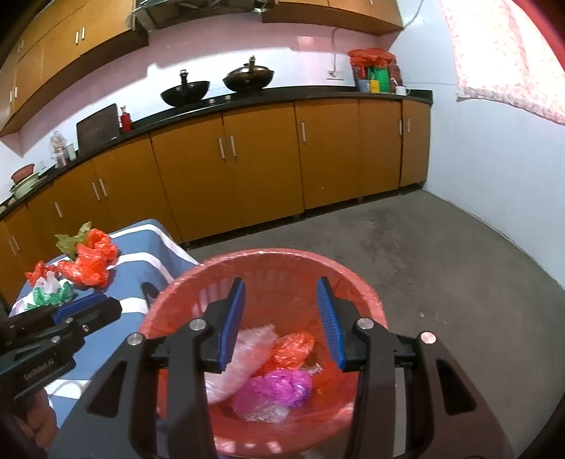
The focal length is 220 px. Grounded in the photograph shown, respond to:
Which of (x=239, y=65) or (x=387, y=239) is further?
(x=239, y=65)

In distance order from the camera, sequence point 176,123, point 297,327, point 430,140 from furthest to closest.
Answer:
point 430,140
point 176,123
point 297,327

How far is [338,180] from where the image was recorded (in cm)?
128.0

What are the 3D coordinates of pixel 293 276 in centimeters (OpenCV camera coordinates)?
(1.8, 6.9, 32.1)

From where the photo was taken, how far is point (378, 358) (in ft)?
0.180

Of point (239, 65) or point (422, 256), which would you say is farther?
point (239, 65)

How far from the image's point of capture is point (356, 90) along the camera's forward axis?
4.911ft

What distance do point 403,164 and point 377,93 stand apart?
0.553 metres

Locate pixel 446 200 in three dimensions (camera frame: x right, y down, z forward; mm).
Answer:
(1308, -240, 1339)

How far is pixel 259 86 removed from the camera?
1.088 meters

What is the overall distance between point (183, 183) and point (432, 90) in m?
1.854

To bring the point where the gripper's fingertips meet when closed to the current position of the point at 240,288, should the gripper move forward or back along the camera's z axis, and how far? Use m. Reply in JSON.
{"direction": "back", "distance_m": 0.021}

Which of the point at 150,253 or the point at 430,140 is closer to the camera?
the point at 150,253

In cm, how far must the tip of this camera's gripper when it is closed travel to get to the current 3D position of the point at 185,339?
7.3

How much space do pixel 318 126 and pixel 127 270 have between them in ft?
3.641

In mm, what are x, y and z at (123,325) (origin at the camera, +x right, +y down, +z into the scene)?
(-203, 122, 204)

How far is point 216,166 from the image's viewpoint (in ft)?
3.400

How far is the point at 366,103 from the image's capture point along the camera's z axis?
1.074m

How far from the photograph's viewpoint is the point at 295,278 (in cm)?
32.1

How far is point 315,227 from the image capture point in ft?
4.166

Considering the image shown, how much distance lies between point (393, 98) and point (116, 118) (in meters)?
1.947

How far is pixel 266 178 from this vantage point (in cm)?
114.7

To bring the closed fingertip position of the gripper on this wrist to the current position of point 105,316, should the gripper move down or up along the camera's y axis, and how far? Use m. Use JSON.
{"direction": "down", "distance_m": 0.025}

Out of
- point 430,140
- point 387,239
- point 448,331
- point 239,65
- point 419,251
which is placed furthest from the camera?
point 430,140

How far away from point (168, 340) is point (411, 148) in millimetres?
1714

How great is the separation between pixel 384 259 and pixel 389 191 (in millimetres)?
807

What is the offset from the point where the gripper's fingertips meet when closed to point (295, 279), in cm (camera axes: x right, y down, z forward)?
(1.9, 3.8, 19.4)
